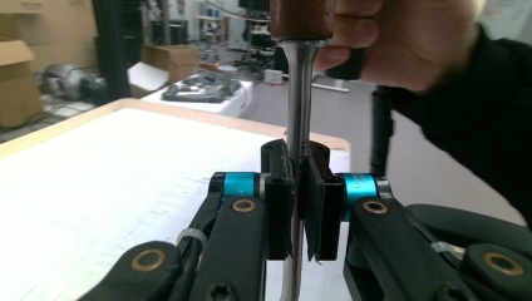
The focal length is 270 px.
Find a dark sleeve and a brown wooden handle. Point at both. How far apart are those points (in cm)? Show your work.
Dark sleeve: at (477, 119), depth: about 19.4 cm
Brown wooden handle: at (301, 19), depth: about 8.0 cm
Difference across the image: about 14.2 cm
Depth difference = 19.4 - 8.0 = 11.4 cm
Total distance = sqrt(difference across the image^2 + depth difference^2) = sqrt(14.2^2 + 11.4^2) = 18.2 cm
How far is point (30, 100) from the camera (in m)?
1.797
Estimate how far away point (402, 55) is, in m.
0.179
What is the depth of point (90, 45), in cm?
276.9
